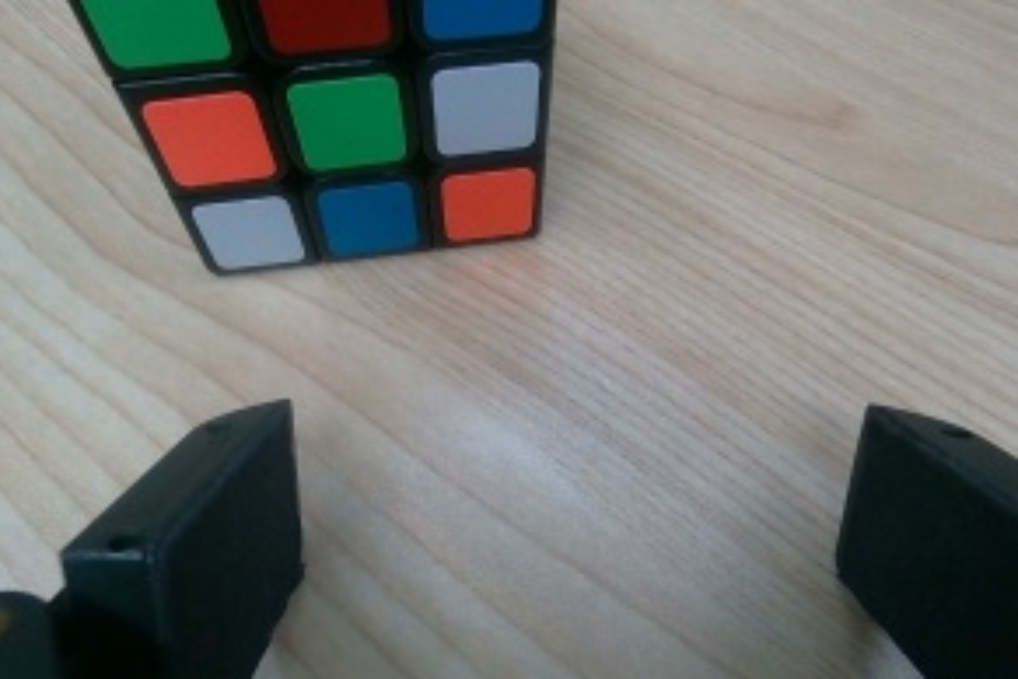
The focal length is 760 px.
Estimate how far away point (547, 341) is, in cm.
12.0
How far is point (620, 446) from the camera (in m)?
0.111
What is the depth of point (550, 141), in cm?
14.1
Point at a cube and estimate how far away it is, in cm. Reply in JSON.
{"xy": [341, 117], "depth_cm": 10.3}
